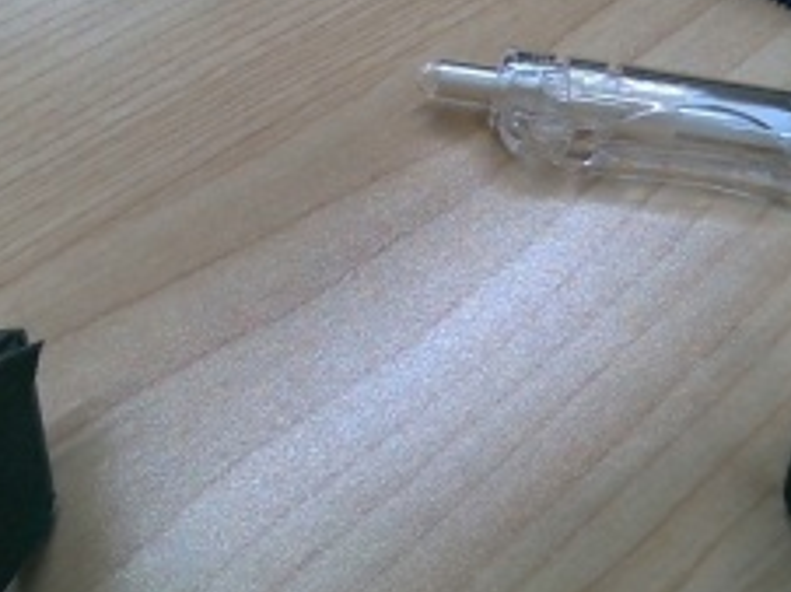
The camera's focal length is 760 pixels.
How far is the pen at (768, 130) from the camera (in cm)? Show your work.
True span ≈ 1.4 cm
Edge pixels: (760, 194), (774, 93)
Apparent span = √((774 - 760)² + (194 - 93)²) = 102 px
Distance = focal length · true span / apparent span = 760 · 1.4 / 102 = 10.4 cm
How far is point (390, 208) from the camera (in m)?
0.114
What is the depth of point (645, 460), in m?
0.100
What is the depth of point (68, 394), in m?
0.102
